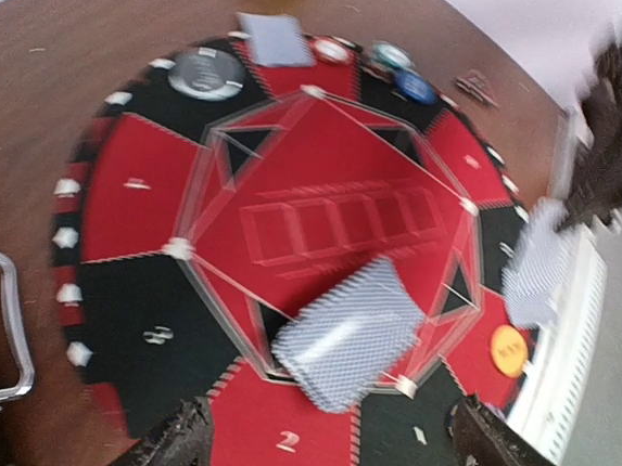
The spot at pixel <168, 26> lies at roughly 33 centimetres from the camera.
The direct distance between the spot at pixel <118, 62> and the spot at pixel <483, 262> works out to 42 centimetres.
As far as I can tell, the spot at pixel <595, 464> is 30 centimetres from the camera.
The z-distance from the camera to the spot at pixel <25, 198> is 23 centimetres.
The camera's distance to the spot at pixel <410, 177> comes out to 35 centimetres.
